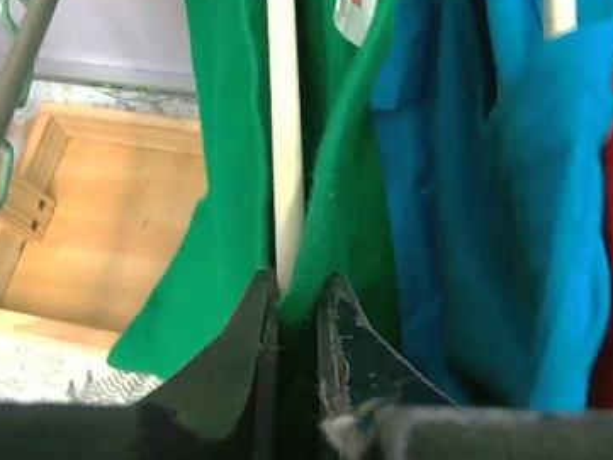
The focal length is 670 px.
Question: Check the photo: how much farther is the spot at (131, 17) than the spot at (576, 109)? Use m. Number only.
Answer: 0.542

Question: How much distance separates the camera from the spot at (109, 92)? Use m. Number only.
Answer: 0.756

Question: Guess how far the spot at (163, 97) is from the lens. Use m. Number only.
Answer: 0.748

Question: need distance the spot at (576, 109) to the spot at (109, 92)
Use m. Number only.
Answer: 0.685

